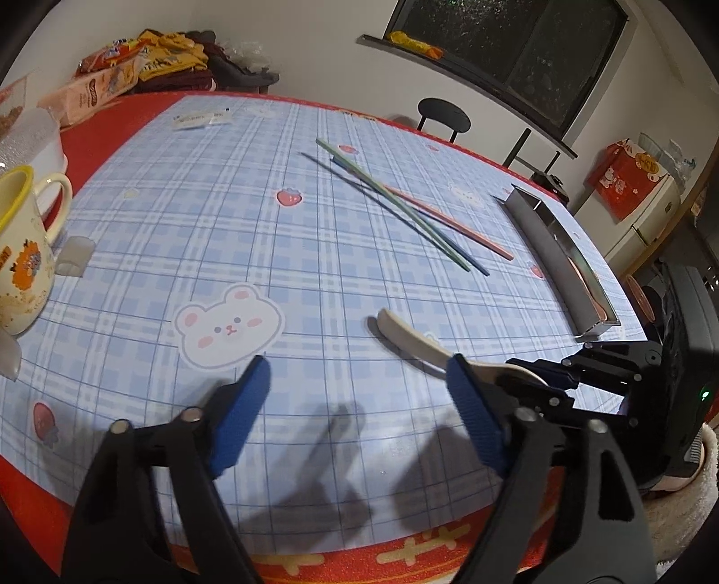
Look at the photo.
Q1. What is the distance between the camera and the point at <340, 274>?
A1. I'd estimate 20.6 centimetres.

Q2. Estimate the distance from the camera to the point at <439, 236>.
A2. Approximately 28.3 centimetres.

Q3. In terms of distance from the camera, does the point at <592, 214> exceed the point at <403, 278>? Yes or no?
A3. yes

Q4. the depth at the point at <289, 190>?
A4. Roughly 25.1 centimetres from the viewpoint.

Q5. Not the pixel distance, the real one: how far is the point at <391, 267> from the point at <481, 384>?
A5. Straight line: 15.1 centimetres.

